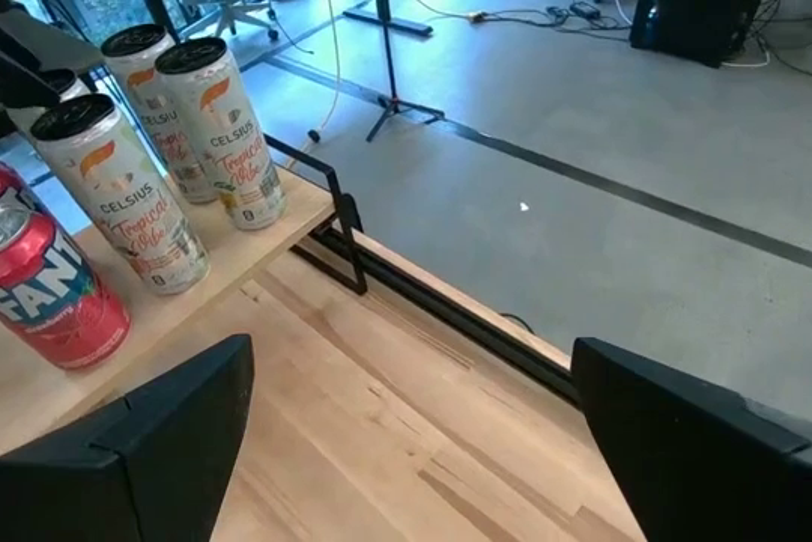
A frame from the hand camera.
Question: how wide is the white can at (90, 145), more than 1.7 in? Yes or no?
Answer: Yes

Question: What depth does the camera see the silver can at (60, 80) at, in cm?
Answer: 35.6 cm from the camera.

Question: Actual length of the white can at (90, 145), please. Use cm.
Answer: Around 15.8 cm long.

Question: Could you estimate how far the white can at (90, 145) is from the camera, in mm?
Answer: The white can at (90, 145) sits about 304 mm away.

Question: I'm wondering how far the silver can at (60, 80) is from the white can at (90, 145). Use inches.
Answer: I'd say 3.8 in.

